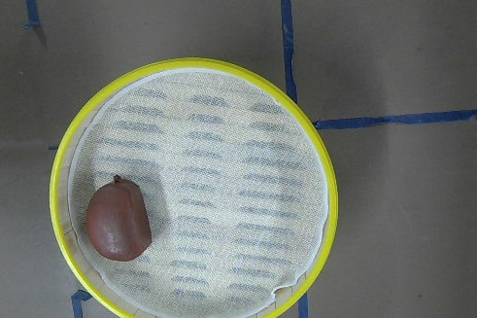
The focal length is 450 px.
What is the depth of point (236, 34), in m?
0.43
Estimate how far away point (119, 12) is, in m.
0.43
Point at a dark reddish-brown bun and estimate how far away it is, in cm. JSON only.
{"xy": [119, 221], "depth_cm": 34.9}
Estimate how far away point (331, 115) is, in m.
0.44
